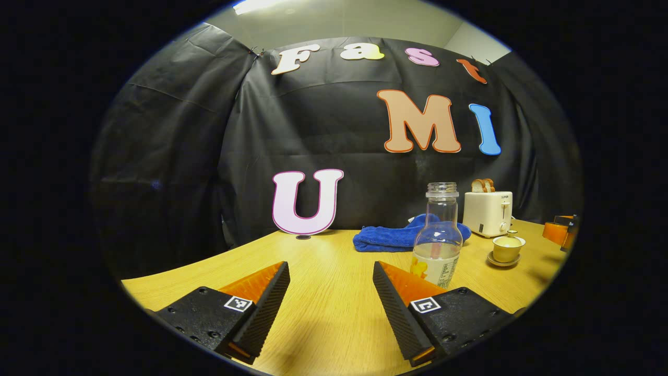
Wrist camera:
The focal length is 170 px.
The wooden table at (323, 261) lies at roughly 385 mm from the camera.
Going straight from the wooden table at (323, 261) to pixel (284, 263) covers 275 mm.
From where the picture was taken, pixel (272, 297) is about 89 mm away.
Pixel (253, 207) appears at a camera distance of 786 mm.
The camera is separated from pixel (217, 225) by 758 mm.
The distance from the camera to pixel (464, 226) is 412 mm.
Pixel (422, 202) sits 673 mm from the camera.
